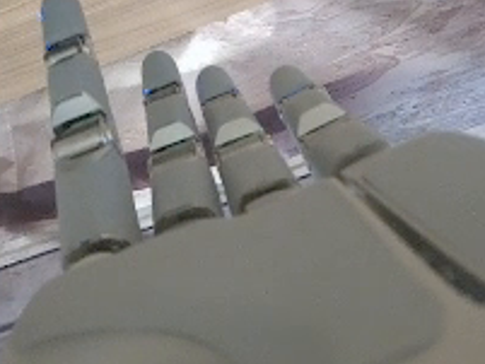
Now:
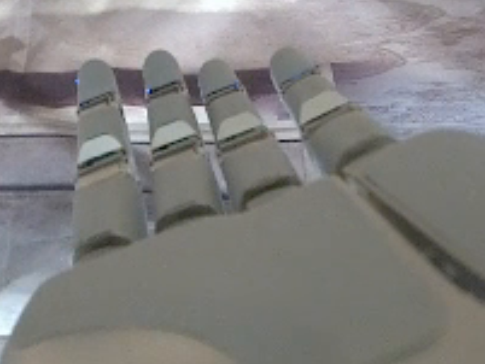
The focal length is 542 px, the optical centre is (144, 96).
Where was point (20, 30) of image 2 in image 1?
[4, 147]
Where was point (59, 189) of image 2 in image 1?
hidden
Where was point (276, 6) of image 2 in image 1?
[253, 45]
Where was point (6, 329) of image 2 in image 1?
out of view
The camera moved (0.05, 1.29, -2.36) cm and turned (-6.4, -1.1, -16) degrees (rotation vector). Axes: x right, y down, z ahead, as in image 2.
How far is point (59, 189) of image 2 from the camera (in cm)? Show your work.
Same point in image 1: hidden, so can't triangulate
Depth ≈ 51.4 cm
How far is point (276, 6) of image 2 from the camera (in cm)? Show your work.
Same point in image 1: (253, 45)
Lens distortion: small, but non-square pixels can throw off triangulation
Depth ≈ 54.8 cm
